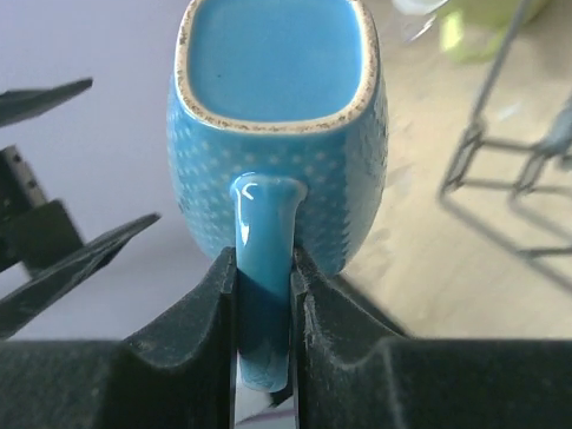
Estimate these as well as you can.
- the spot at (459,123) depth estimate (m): 0.458
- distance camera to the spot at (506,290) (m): 0.414
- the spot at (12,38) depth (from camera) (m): 0.519
